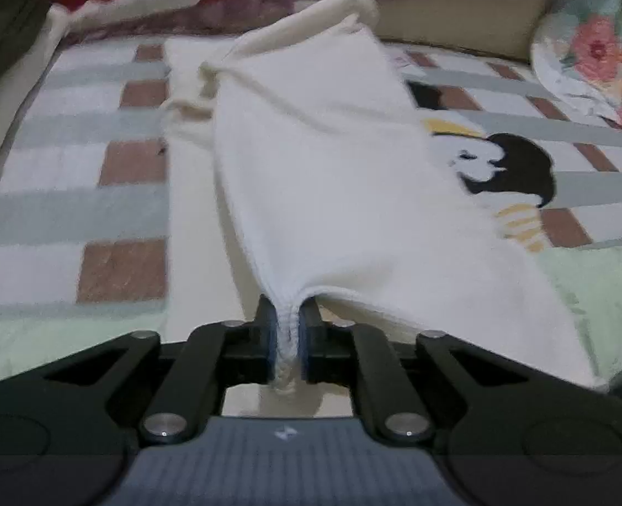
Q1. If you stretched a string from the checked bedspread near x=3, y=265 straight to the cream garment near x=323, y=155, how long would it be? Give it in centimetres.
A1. 26.9 cm

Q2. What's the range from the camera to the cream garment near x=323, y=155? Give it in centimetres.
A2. 32.4 cm

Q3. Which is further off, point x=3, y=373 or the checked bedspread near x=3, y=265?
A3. the checked bedspread near x=3, y=265

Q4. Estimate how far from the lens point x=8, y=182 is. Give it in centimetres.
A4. 30.9 cm

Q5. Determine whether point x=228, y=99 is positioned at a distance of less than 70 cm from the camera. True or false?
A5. true

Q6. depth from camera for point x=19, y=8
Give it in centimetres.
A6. 35.8 cm

